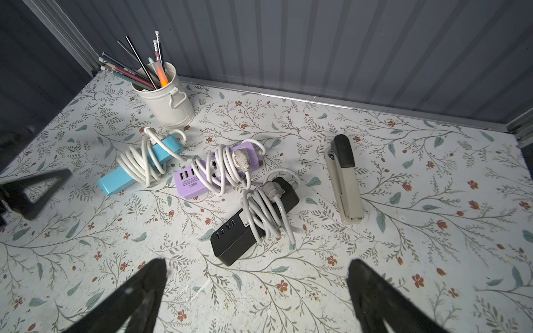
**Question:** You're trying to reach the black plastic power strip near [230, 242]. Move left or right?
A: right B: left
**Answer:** B: left

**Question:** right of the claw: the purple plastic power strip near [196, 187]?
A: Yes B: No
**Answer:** B: No

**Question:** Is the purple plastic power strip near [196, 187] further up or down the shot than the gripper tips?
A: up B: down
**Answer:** A: up

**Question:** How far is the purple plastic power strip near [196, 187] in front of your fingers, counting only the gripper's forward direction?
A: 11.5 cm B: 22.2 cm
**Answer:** B: 22.2 cm

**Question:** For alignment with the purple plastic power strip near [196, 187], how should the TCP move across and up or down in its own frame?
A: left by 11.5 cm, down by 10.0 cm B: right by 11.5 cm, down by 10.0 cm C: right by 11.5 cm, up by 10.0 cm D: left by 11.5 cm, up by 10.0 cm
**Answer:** A: left by 11.5 cm, down by 10.0 cm

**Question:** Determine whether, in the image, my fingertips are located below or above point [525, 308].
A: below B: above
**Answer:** B: above

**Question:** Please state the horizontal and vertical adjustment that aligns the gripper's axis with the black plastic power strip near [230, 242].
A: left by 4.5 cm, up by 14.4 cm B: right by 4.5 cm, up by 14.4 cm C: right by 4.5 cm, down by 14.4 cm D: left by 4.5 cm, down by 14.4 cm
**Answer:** D: left by 4.5 cm, down by 14.4 cm

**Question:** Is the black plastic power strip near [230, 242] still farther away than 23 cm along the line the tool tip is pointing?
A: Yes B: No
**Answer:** B: No

